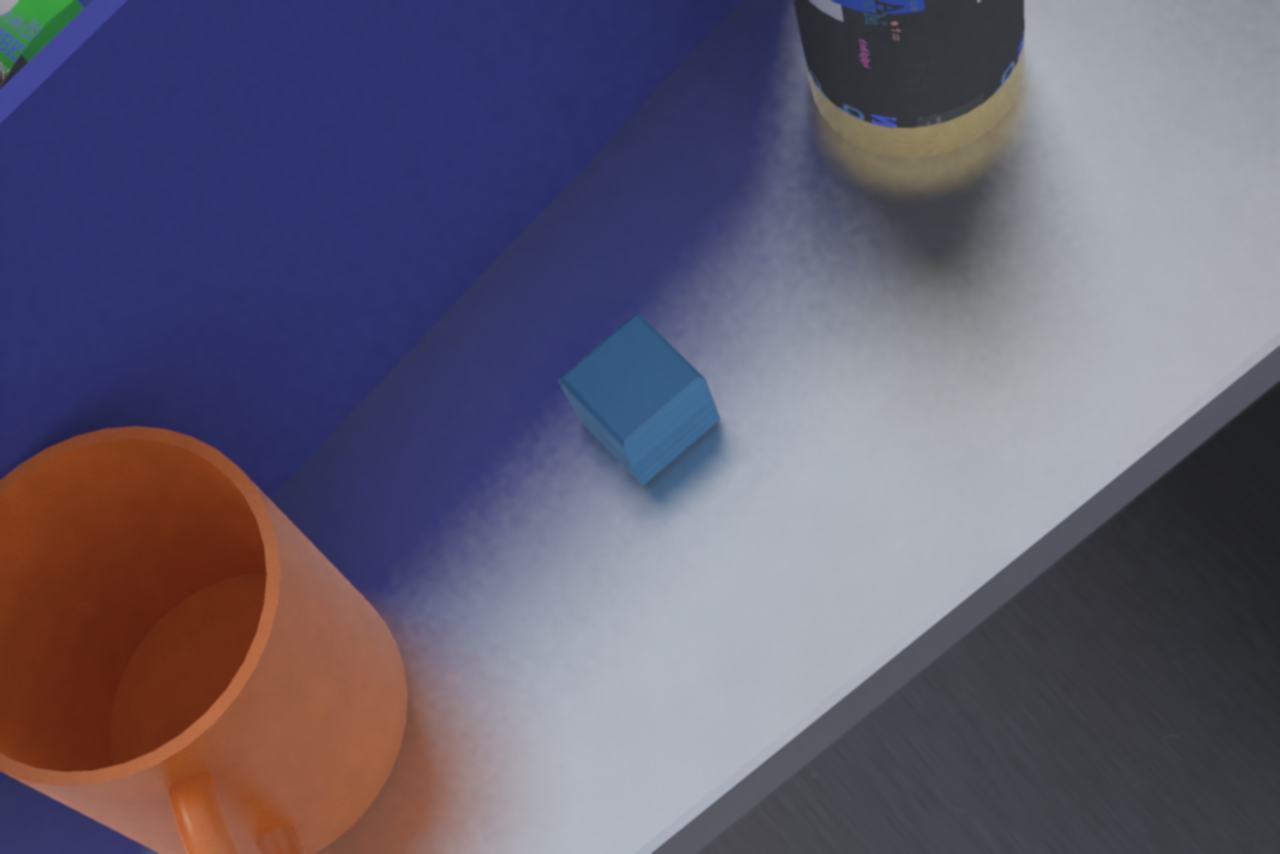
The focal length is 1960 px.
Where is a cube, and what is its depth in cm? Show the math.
Location: (640, 398)
Edge pixels: (597, 346), (685, 449)
Size in pixels = sqrt((685 - 597)^2 + (449 - 346)^2) = 135 px
Actual size ≈ 3.6 cm
Depth = focal length * actual size / size in pixels = 1960 * 3.6 / 135 = 52.3 cm
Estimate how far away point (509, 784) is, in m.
0.483
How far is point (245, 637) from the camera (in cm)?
50.9
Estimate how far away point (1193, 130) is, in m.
0.521
